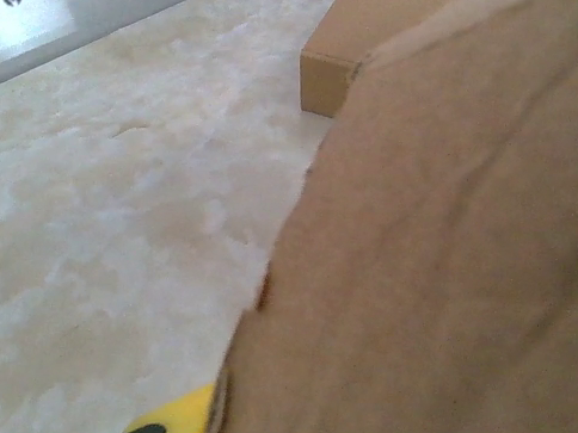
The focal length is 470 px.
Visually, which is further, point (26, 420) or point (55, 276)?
point (55, 276)

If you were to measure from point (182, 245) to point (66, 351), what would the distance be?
83 mm

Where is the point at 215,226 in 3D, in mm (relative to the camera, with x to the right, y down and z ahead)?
(-46, 6, 297)

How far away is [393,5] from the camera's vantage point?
13.61 inches

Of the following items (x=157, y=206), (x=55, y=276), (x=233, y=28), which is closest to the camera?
(x=55, y=276)

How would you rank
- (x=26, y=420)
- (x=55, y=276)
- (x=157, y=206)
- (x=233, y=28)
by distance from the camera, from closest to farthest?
1. (x=26, y=420)
2. (x=55, y=276)
3. (x=157, y=206)
4. (x=233, y=28)

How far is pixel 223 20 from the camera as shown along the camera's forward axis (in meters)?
0.425

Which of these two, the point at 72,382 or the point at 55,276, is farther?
the point at 55,276

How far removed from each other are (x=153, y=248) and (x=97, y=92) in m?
0.158

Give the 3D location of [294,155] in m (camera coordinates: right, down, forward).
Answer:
(0.004, -0.043, 0.330)

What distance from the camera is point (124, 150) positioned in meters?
0.334

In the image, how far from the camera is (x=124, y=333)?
10.15 inches

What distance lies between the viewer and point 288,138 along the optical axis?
0.339m

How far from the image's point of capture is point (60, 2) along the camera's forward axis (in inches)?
15.72

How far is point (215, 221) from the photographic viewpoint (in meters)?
0.298

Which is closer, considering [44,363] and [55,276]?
[44,363]

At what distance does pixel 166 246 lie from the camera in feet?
0.947

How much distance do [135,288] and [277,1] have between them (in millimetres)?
308

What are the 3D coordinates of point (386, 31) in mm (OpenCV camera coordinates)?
(69, -131, 327)

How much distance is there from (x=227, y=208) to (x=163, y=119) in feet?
0.322

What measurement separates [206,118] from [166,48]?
0.098m

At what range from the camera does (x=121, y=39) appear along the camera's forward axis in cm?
41.1

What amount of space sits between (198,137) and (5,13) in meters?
0.197
